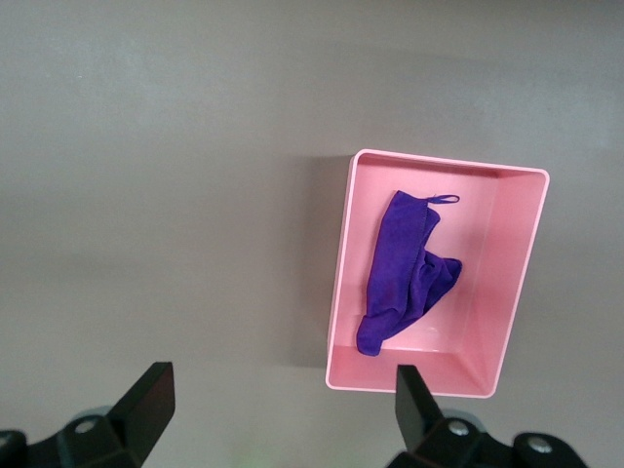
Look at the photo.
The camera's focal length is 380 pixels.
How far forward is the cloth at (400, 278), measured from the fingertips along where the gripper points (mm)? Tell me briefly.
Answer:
398 mm along the approach axis.
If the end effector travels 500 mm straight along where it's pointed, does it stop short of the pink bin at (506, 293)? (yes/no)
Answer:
no
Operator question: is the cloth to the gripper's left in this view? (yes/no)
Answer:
no
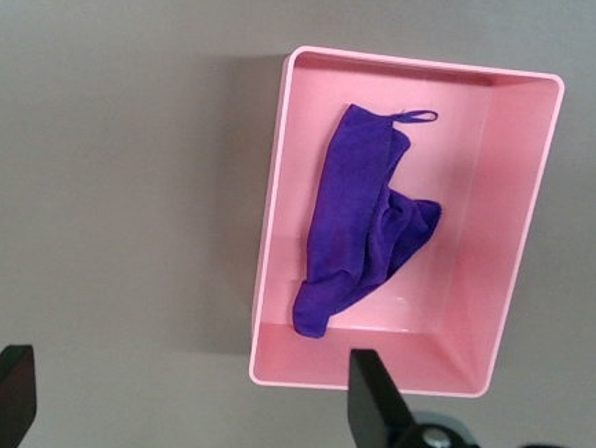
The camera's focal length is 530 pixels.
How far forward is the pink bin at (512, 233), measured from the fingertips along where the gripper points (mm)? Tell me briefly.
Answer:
330 mm along the approach axis.
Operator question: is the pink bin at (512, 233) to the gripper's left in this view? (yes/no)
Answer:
no
